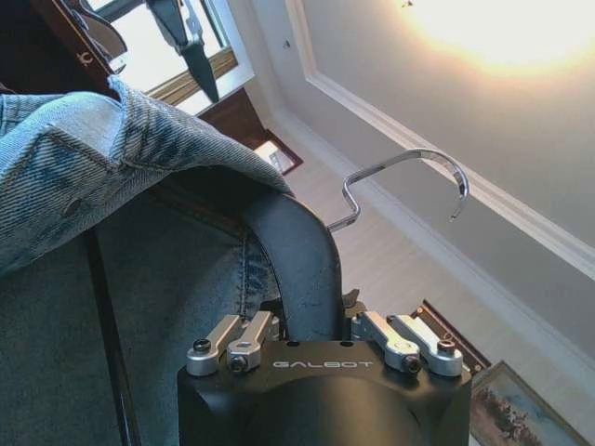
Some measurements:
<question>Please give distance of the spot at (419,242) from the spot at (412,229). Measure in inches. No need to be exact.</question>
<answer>About 5 in, straight-line.</answer>
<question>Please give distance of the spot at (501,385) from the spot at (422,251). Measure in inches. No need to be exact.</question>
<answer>About 48 in, straight-line.</answer>
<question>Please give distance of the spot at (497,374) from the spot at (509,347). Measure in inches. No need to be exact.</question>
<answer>About 9 in, straight-line.</answer>
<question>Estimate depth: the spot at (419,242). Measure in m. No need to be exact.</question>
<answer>Approximately 3.34 m.</answer>
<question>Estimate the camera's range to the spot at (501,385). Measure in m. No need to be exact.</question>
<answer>Maybe 2.59 m.</answer>
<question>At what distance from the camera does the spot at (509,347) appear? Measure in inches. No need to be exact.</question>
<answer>107 in from the camera.</answer>
